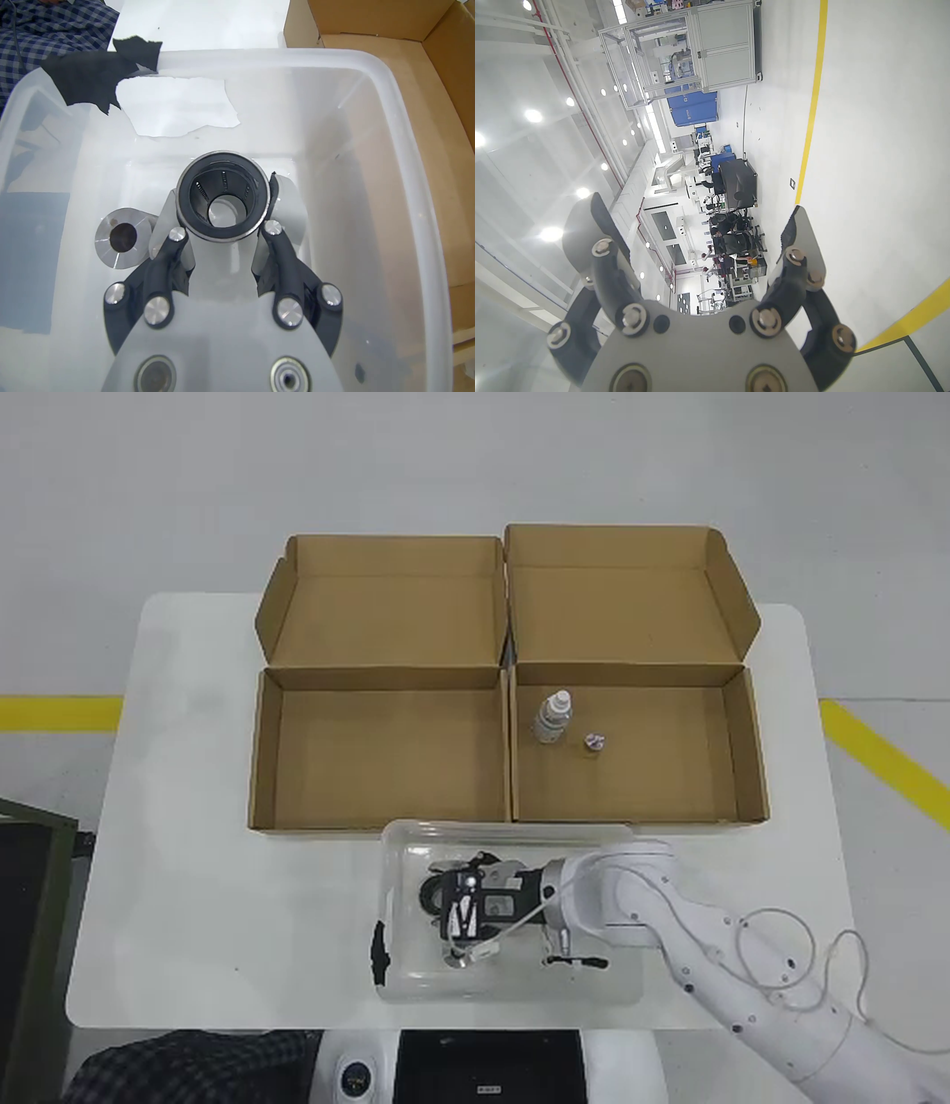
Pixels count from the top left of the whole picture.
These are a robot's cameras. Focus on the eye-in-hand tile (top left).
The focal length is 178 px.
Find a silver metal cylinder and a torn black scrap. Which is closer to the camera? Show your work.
Silver metal cylinder: pixel (119, 238), depth ≈ 11.4 cm
Torn black scrap: pixel (92, 74), depth ≈ 8.9 cm
Comparison: 8.9 < 11.4
Closer to the camera: torn black scrap
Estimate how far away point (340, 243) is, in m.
0.11
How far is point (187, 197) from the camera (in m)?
0.10
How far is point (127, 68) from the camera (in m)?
0.09
